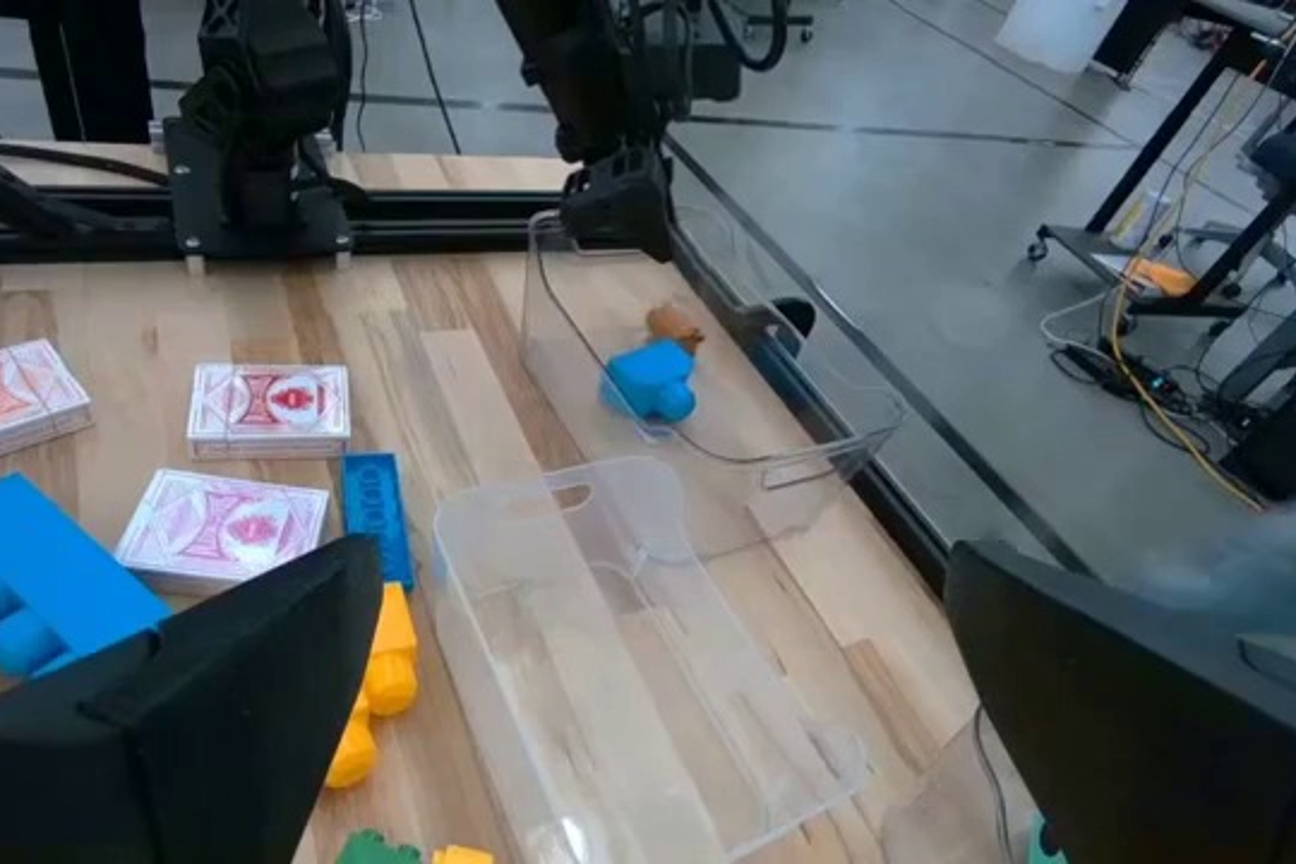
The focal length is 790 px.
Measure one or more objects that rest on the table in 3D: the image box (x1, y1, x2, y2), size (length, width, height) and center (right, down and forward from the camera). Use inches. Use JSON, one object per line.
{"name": "playing card box", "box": [187, 362, 350, 461], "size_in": [3.5, 2.5, 0.7], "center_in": [-9.2, -0.4, 18.6]}

